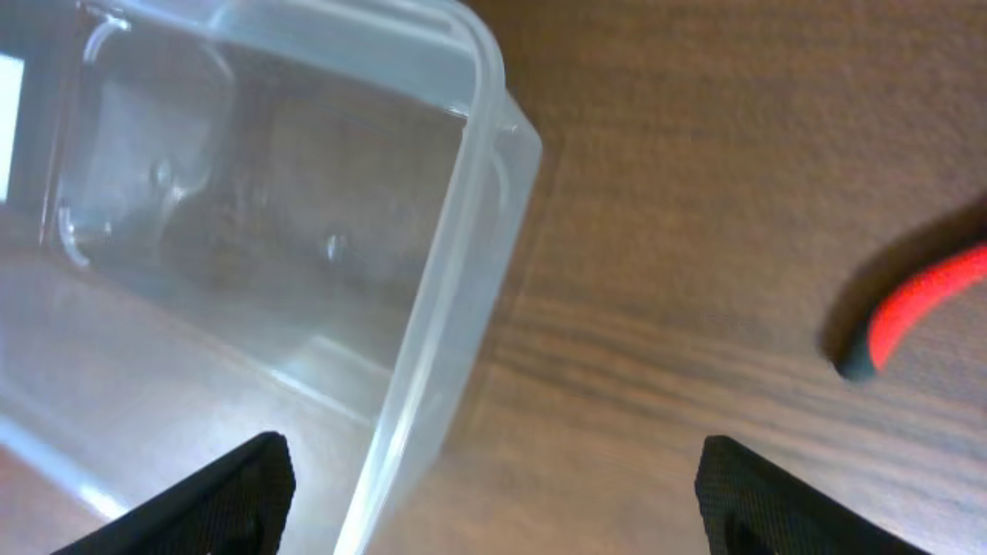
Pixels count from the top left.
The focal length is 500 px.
<question>Check: the container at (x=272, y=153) lies to the left of the end effector?
[1] No
[2] Yes</question>
<answer>2</answer>
<question>Check: the pliers lies to the left of the end effector?
[1] No
[2] Yes</question>
<answer>1</answer>
<question>Estimate the vertical offset, in the gripper's own frame, from the end-effector axis to the container.
[1] 21 millimeters up
[2] 21 millimeters down</question>
<answer>1</answer>
<question>Would the gripper still be short of the pliers after advancing 150 millimeters in the direction it points?
[1] No
[2] Yes</question>
<answer>1</answer>
<question>how far is the container in front of gripper along the direction its pointing
[1] 346 millimeters
[2] 1143 millimeters
[3] 629 millimeters
[4] 191 millimeters</question>
<answer>4</answer>
